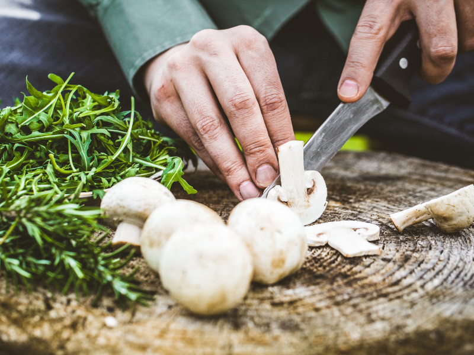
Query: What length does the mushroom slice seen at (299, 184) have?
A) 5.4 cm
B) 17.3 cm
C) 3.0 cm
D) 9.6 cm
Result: A
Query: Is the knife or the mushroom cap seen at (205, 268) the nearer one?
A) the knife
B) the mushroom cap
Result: B
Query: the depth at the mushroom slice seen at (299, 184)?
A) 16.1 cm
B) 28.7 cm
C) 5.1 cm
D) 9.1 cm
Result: B
